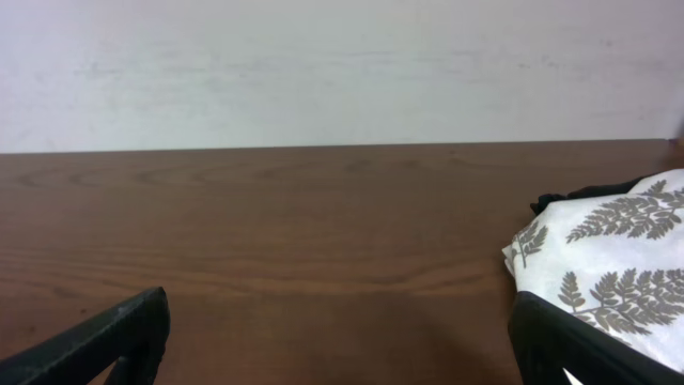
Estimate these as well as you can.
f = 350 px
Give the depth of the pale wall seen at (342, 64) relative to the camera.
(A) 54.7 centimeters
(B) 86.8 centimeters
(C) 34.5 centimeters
(A) 54.7 centimeters

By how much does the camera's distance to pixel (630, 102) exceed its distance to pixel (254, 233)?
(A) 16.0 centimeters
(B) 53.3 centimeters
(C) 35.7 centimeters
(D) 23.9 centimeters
(A) 16.0 centimeters

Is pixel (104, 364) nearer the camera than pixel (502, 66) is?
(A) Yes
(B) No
(A) Yes

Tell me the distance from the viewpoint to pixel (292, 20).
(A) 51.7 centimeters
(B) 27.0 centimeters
(A) 51.7 centimeters

